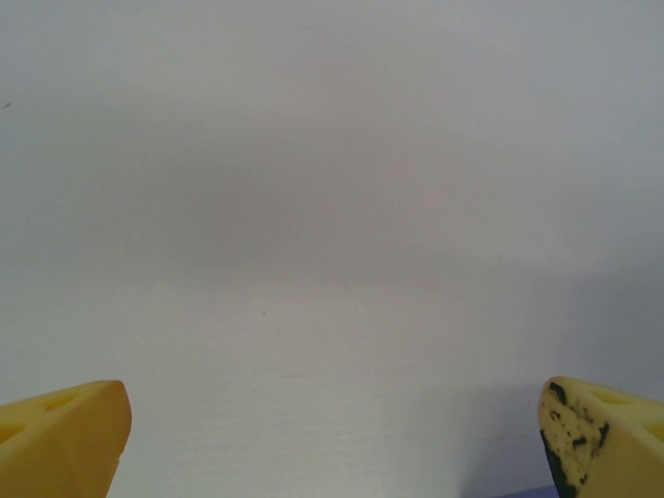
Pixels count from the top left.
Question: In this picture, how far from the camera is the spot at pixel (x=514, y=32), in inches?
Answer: 12 in

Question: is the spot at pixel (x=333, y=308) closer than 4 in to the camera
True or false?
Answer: false

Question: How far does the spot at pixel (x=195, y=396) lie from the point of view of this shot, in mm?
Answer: 204 mm

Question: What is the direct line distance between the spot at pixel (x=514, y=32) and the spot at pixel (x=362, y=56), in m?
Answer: 0.13 m

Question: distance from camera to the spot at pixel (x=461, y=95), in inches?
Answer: 11 in

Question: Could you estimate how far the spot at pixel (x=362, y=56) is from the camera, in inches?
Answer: 11 in

